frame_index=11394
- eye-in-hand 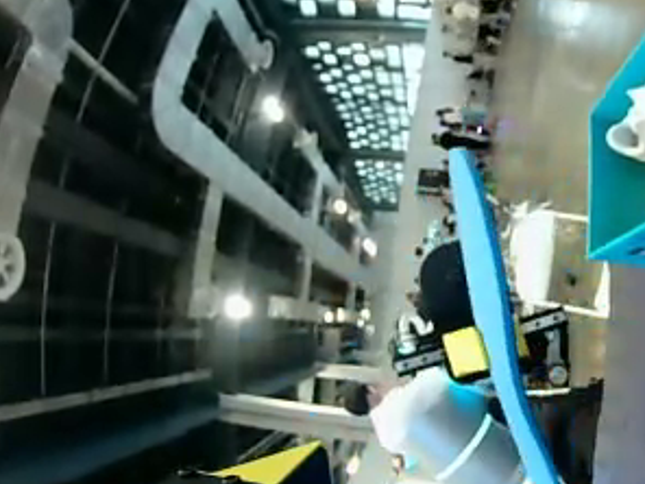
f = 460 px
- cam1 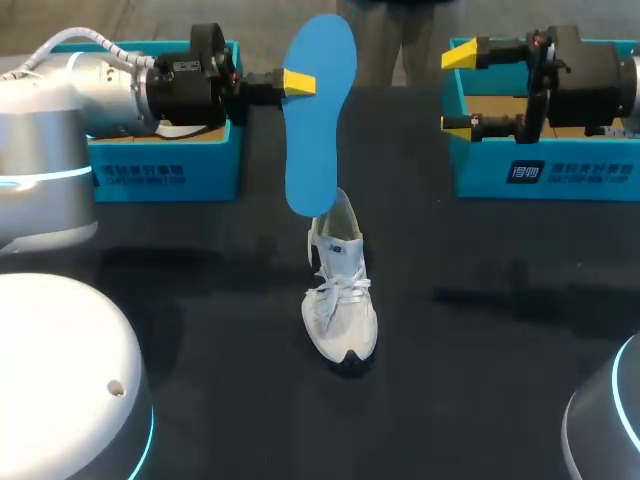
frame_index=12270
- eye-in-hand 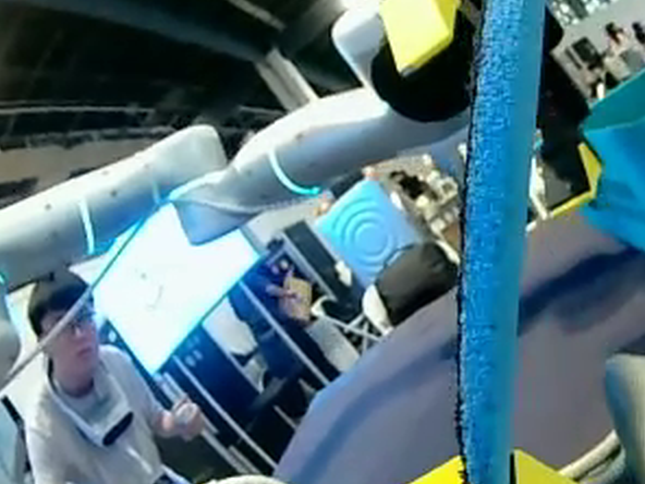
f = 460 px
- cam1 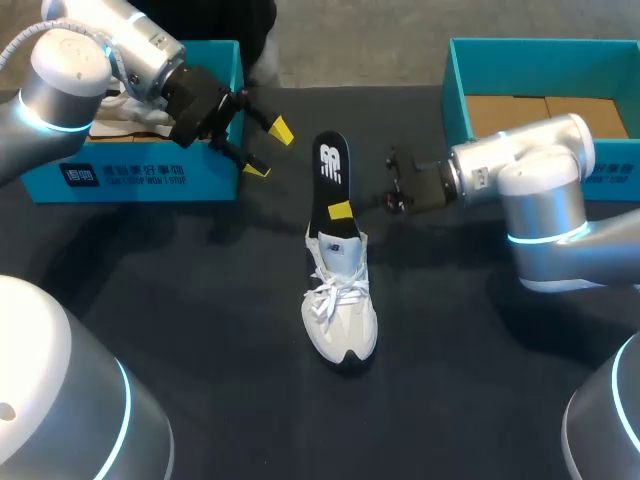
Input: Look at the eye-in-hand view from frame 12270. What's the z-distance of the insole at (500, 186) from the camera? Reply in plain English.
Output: The insole at (500, 186) is at a depth of 0.07 m.
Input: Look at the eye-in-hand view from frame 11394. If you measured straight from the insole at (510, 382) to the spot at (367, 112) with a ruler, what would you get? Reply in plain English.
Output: distance from the insole at (510, 382) to the spot at (367, 112) is roughly 8.40 m
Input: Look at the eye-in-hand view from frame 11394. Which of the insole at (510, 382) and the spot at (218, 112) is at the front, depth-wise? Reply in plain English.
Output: Of the insole at (510, 382) and the spot at (218, 112), the camera is closer to the insole at (510, 382).
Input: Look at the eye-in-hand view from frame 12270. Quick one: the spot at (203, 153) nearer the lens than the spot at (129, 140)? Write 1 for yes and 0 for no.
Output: 1
